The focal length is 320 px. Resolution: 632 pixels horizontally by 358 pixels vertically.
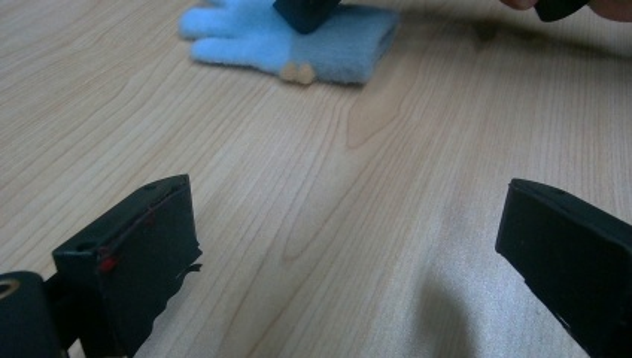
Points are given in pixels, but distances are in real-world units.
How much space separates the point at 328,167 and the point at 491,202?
6.8 centimetres

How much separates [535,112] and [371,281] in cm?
12.2

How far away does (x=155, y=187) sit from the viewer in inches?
3.20

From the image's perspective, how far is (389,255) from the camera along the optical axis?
0.118m

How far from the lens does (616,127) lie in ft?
0.500

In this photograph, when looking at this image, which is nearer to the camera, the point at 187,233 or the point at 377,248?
the point at 187,233

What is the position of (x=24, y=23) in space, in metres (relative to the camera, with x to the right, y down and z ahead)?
(-0.197, -0.105, 0.218)

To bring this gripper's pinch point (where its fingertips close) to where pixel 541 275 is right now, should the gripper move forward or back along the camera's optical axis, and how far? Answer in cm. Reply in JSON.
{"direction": "back", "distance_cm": 3.8}

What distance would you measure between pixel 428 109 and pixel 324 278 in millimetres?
100

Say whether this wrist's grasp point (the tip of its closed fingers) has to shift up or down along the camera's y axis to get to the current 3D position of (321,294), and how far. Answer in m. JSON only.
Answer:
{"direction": "down", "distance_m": 0.032}

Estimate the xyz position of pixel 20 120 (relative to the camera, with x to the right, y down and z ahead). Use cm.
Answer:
(-15.0, -3.0, 16.3)

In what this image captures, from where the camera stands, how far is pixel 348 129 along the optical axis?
0.154 meters

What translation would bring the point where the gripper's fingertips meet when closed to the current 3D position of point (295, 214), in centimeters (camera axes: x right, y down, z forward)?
(-1.8, 0.6, 1.5)

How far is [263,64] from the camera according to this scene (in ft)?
0.572

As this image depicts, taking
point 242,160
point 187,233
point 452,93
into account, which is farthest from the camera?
point 452,93

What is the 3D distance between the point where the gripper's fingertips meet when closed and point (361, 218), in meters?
0.017

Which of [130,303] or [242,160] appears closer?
[130,303]

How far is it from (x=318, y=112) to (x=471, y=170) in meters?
0.076

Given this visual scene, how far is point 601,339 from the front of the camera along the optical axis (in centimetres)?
6.2

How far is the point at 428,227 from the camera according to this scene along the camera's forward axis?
124 mm

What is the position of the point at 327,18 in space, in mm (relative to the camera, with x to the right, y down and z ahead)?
(6, -90, 180)

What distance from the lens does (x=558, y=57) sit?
18.5cm

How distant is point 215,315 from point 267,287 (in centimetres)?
1.9

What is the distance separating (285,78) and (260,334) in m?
0.124

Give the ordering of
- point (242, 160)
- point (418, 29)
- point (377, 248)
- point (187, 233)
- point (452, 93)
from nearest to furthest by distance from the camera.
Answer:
1. point (187, 233)
2. point (377, 248)
3. point (242, 160)
4. point (452, 93)
5. point (418, 29)

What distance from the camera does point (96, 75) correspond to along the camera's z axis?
0.599ft

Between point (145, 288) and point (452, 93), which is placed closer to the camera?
point (145, 288)
